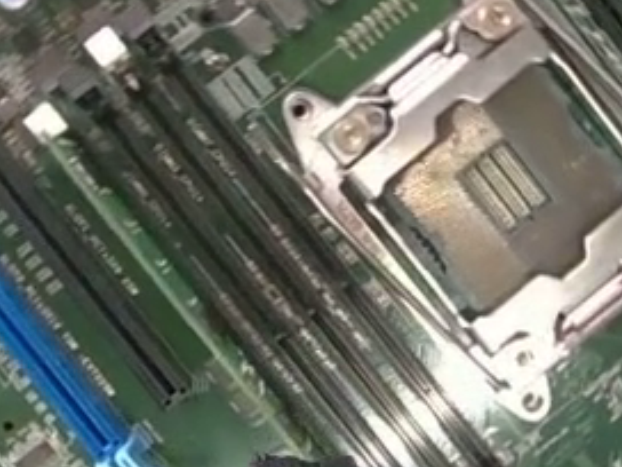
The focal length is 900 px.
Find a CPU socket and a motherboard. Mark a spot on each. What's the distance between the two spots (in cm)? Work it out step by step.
CPU socket: pixel (501, 177), depth ≈ 22.5 cm
Motherboard: pixel (335, 85), depth ≈ 22.6 cm
Offset across the image ≈ 4.7 cm
Depth offset = 22.6 − 22.5 = 0.1 cm
Straight-line distance = √(offset across the image² + depth offset²) = √(4.7² + 0.1²) = 4.7 cm
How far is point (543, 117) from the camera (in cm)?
22.4
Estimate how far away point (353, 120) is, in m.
0.219
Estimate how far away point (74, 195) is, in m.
0.225
